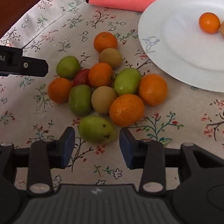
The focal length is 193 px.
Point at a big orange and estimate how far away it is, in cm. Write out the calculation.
Pixel: (126, 110)
Edges: (119, 96), (134, 123)
Apparent size = √((134 − 119)² + (123 − 96)²) = 31 px
Real size ≈ 2.9 cm
Depth = focal length × real size ÷ apparent size = 193 × 2.9 ÷ 31 = 18.1 cm
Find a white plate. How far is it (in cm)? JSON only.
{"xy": [201, 72], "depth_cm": 18.7}
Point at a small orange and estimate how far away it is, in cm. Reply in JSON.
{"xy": [209, 23], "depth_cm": 20.7}
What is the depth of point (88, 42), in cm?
29.3
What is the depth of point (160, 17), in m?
0.260
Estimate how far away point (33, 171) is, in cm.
6.6
